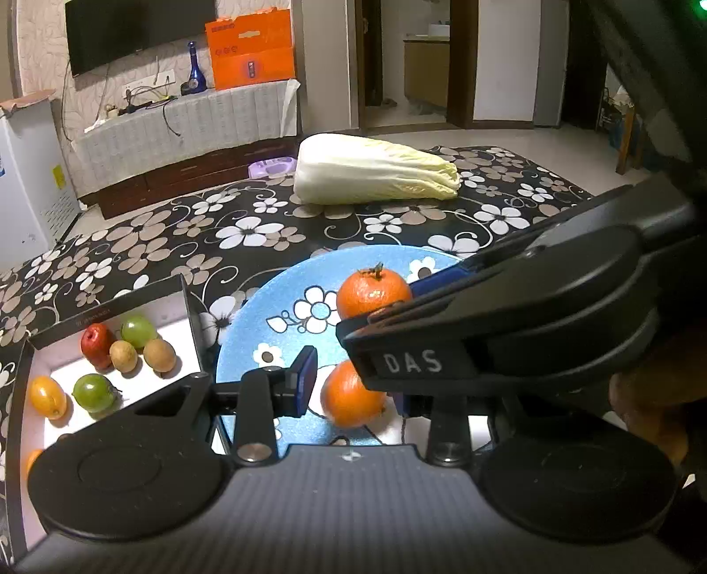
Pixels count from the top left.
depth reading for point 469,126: 244.7 centimeters
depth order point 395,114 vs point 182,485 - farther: point 395,114
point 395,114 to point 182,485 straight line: 325.0 centimeters
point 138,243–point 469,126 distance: 272.2 centimeters
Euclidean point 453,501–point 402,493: 0.9 centimeters
